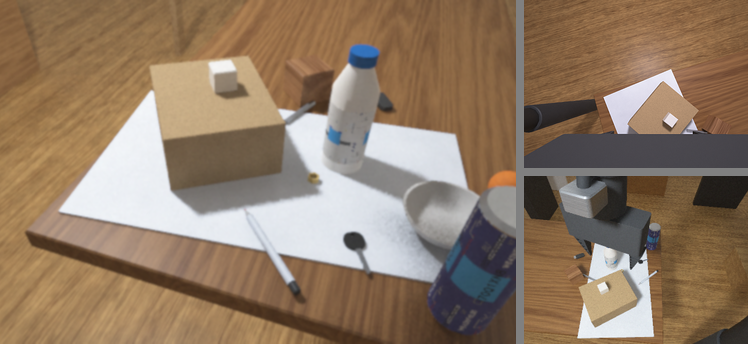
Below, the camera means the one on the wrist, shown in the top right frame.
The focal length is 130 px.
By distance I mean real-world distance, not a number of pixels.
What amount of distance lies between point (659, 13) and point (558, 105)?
1160 millimetres

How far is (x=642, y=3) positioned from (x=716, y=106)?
47.35 inches

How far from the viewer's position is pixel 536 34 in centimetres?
132.3

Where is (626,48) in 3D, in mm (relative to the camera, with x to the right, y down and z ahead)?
(-83, -328, 1256)

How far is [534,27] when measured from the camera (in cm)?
132.9

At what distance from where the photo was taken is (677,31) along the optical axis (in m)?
1.236

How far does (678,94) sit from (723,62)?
8.98 inches

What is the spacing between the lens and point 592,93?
4.085ft

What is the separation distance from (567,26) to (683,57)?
1.129m

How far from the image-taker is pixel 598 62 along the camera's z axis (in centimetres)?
126.4

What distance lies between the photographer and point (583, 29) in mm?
1297

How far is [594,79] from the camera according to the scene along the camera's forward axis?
125.4 centimetres

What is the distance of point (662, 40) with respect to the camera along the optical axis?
1.240 m

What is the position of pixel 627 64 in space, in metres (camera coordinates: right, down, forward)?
(-0.076, -0.182, 1.244)

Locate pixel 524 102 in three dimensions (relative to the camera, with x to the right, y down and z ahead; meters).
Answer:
(-1.005, 0.167, 1.280)

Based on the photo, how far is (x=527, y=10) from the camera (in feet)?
4.422
